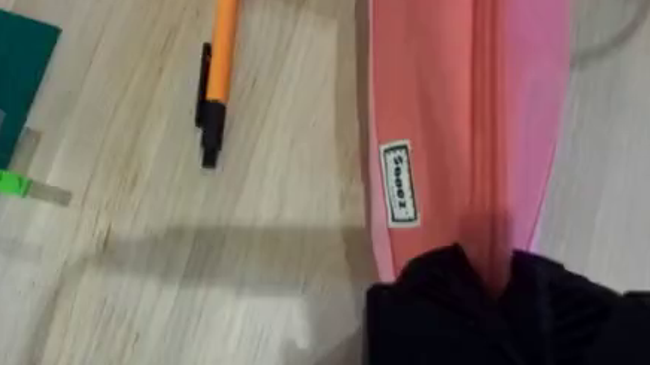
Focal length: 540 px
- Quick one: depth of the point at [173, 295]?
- 0.264m
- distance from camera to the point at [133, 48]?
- 0.288m
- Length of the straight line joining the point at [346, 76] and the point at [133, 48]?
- 0.110m
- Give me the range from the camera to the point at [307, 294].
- 0.267m
